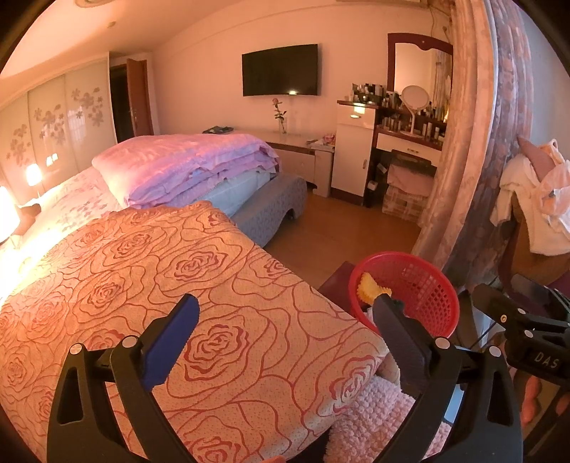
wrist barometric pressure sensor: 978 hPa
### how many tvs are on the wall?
just one

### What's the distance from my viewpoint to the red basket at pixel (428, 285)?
0.4 m

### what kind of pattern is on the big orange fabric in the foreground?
it has a swirly rose pattern outlined in darker lines.

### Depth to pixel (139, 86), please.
2.6 m

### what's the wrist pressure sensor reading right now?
the wrist barometric pressure sensor reads 978 hPa.

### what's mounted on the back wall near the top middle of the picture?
that's a flat-screen tv.

